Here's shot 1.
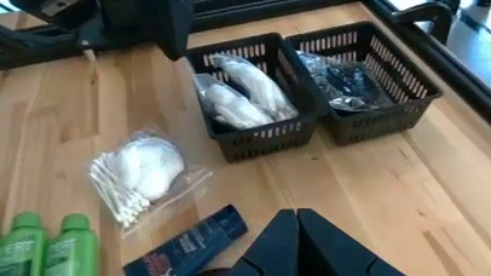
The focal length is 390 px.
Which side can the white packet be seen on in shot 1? left
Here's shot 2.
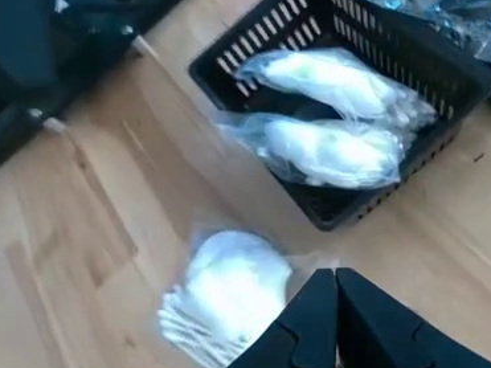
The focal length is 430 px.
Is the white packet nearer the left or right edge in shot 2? right
